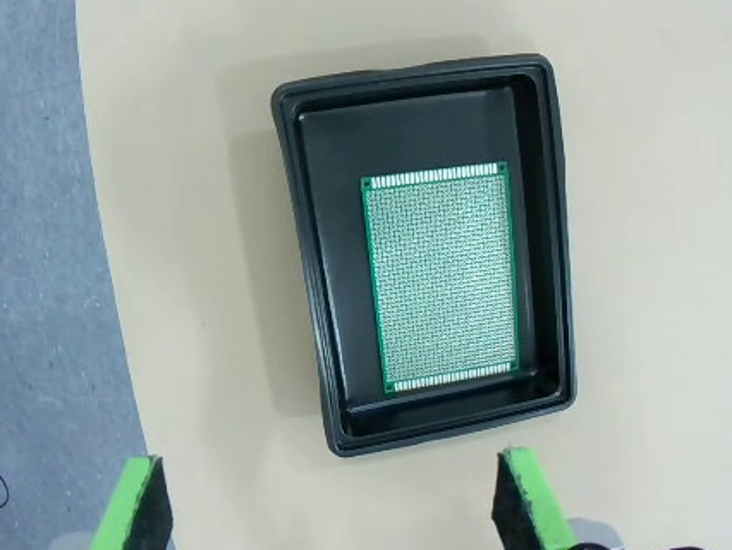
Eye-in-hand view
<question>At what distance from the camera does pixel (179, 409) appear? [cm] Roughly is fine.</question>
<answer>33 centimeters</answer>
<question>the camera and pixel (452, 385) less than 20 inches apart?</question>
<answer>yes</answer>
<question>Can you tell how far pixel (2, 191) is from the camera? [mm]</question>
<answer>1078 millimeters</answer>
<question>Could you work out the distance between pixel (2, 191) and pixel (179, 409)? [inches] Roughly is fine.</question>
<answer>39 inches</answer>
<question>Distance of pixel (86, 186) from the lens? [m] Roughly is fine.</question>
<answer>1.10 meters</answer>
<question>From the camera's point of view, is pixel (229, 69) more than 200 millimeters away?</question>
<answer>yes</answer>
